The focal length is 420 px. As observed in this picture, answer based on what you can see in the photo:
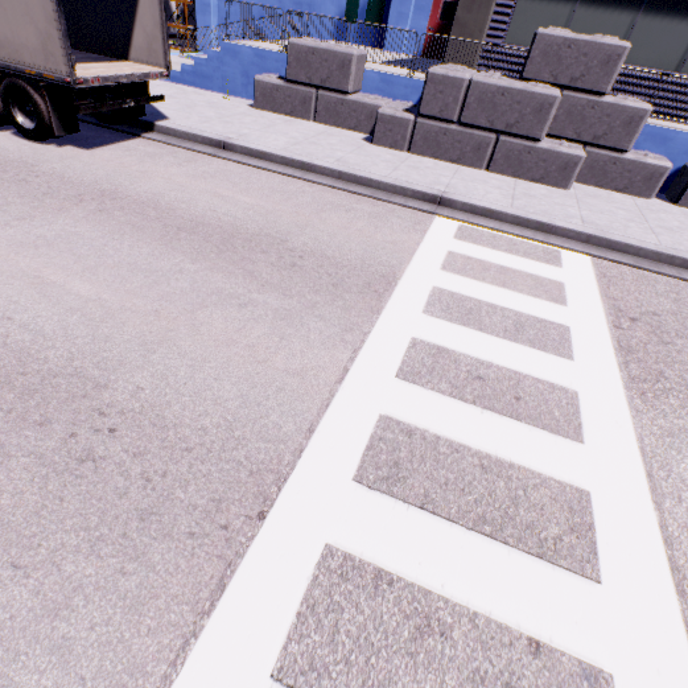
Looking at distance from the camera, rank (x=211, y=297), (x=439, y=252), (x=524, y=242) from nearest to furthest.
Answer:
(x=211, y=297) < (x=439, y=252) < (x=524, y=242)

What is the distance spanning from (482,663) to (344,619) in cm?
85

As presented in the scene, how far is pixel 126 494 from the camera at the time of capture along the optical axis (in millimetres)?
2914

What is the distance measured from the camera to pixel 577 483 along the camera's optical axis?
12.2ft

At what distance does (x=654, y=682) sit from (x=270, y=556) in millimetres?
2451

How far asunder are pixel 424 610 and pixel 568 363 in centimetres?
359

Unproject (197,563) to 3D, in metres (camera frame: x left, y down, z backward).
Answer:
(0.95, 1.42, -2.63)

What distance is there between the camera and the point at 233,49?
13096 mm

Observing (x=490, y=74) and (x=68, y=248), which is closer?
(x=68, y=248)

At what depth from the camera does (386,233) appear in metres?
7.47

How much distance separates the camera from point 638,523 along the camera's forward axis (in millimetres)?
3482

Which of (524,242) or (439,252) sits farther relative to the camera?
(524,242)

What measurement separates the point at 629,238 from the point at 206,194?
7.84 metres

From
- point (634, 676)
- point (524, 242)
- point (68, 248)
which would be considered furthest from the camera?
point (524, 242)

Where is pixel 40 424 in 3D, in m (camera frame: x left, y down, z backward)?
(2.45, 0.65, -3.25)

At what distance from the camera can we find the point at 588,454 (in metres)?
4.00

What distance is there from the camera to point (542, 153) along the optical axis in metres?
10.2

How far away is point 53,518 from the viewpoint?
2.69m

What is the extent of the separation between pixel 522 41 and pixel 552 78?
120 inches

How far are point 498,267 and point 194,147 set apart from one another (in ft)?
23.4

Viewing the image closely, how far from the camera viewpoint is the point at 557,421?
4.30 m

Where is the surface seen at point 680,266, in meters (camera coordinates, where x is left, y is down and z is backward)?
(-6.04, -1.38, -8.02)
